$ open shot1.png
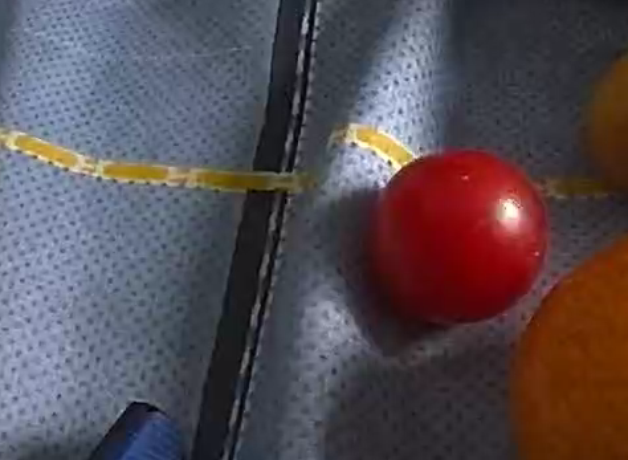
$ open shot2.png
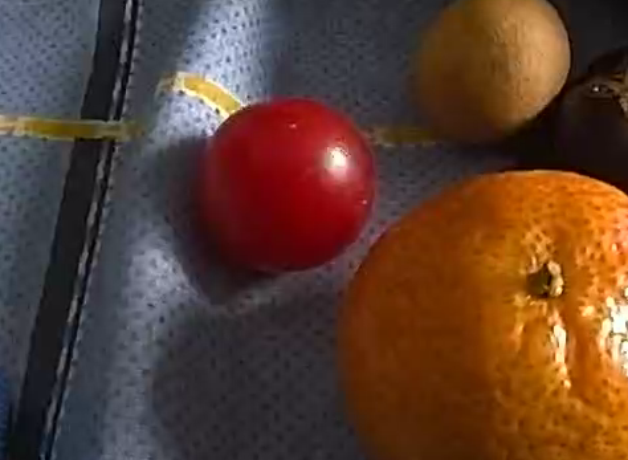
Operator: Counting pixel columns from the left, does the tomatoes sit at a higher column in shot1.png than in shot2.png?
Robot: yes
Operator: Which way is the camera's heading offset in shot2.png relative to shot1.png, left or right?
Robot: right
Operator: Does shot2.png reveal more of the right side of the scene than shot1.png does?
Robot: yes
